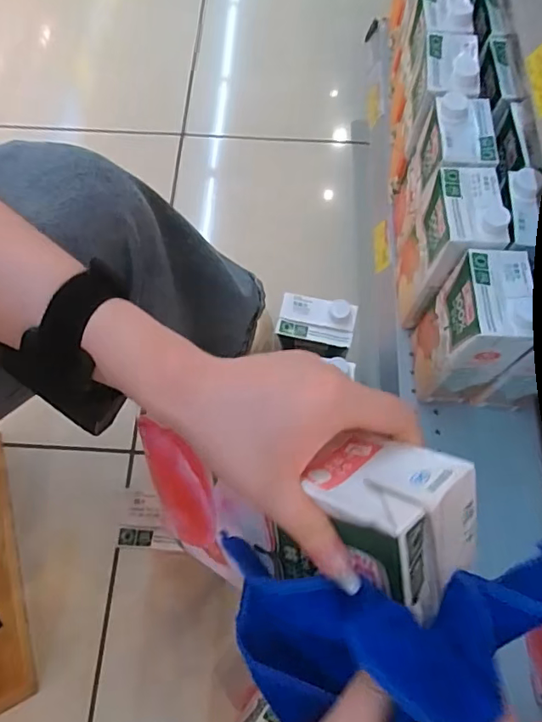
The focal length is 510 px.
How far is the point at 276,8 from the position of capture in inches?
54.88

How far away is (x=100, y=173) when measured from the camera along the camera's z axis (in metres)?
0.317

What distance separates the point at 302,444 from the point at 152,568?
1.784ft

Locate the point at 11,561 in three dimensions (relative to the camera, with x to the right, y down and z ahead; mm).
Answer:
(-348, 268, 681)

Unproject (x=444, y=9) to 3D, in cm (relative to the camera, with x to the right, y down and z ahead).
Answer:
(20.1, -40.7, 58.9)

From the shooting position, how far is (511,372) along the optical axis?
20.28 inches

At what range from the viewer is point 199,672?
650 mm

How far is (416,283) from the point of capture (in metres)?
0.595

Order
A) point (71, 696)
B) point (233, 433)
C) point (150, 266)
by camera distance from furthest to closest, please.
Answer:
point (71, 696) > point (150, 266) > point (233, 433)

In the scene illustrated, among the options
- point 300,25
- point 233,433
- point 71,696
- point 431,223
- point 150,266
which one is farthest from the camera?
point 300,25

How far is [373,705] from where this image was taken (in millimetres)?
181

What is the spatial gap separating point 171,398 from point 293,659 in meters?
0.127

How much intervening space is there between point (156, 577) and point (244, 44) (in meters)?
1.582

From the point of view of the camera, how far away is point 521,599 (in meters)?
0.213

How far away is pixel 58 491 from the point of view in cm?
72.3

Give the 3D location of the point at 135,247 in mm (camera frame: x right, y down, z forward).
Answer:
(-90, -75, 338)

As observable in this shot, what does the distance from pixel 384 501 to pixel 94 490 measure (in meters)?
0.609

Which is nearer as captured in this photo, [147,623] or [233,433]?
[233,433]

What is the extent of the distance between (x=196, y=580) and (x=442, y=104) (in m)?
0.641

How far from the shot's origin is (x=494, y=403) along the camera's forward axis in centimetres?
59.6

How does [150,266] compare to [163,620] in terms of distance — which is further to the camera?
[163,620]

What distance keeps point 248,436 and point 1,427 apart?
654mm

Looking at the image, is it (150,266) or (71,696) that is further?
(71,696)
